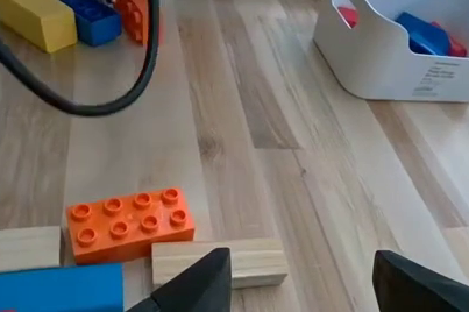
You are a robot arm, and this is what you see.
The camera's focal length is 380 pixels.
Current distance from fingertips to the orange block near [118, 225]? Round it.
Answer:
about 13 centimetres
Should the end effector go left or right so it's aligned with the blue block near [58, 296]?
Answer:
left
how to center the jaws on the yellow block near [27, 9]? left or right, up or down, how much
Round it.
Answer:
19 centimetres left and 9 centimetres up
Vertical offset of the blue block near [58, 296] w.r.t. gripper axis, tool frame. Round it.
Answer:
5 centimetres down
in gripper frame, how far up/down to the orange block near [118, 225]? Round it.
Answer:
3 centimetres down
